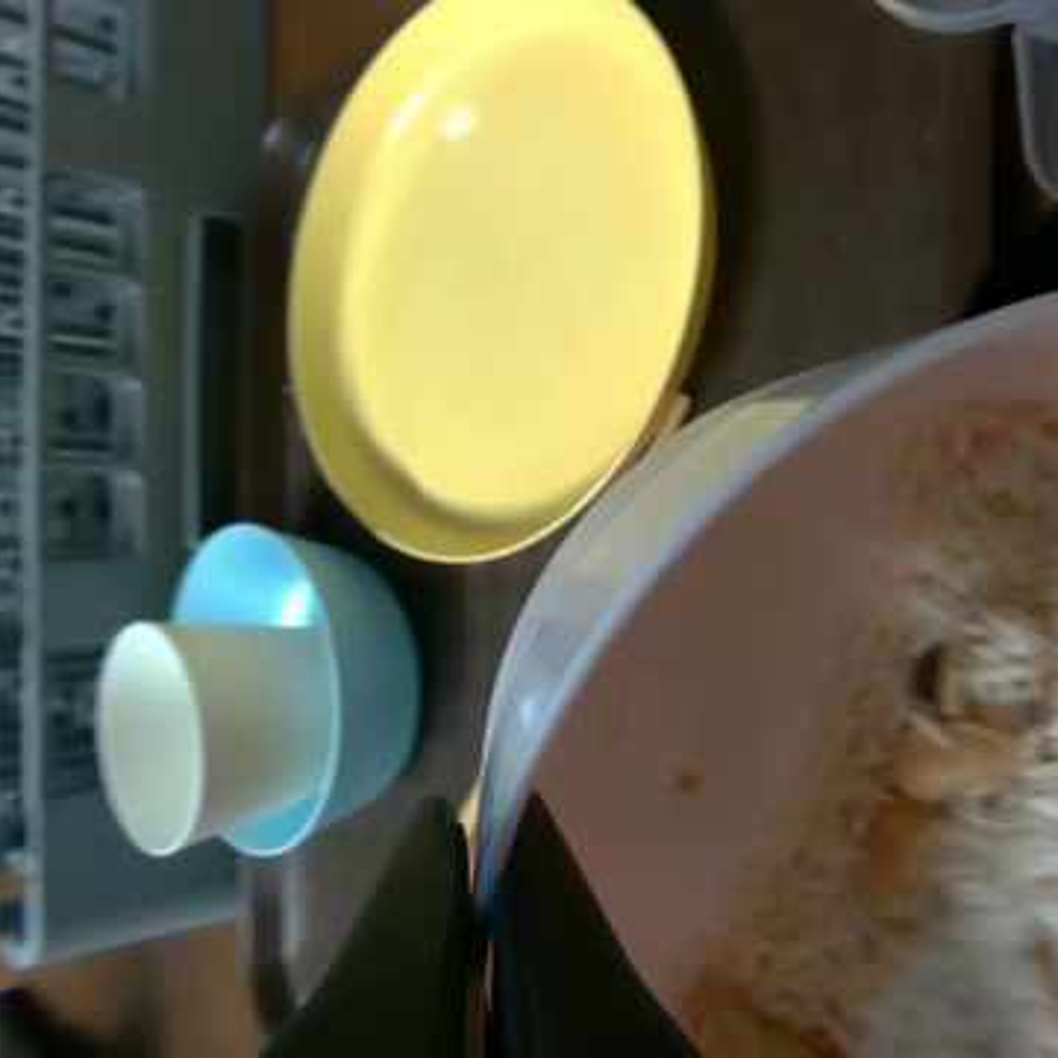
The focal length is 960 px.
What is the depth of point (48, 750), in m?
0.377
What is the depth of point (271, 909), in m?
0.418
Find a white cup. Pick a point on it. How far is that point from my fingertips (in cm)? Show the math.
Where the fingertips would meet: pixel (459, 875), depth ~ 9.5 cm
White cup: pixel (213, 689), depth ~ 30.0 cm
Ahead = object depth - fingertip depth = 30.0 - 9.5 = 20.5 cm
Right of the fingertips ~ -7.8 cm
Down from the fingertips ~ 1.7 cm
Total distance = sqrt(ahead**2 + right**2 + down**2) = sqrt(20.5**2 + (-7.8)**2 + 1.7**2) = 22.0 cm
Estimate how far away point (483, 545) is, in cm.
30.7
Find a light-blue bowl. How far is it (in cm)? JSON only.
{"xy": [265, 577], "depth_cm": 38.4}
